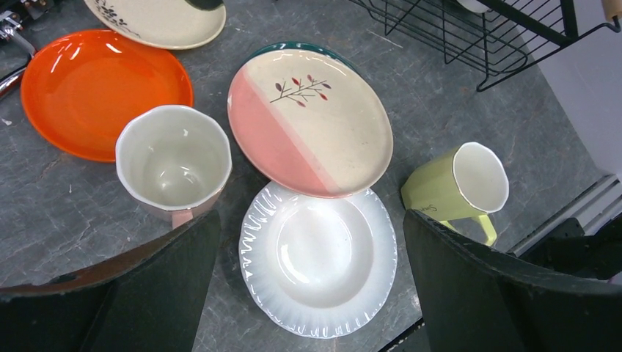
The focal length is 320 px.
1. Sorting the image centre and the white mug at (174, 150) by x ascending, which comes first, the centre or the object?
the object
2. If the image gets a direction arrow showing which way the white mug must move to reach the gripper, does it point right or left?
right
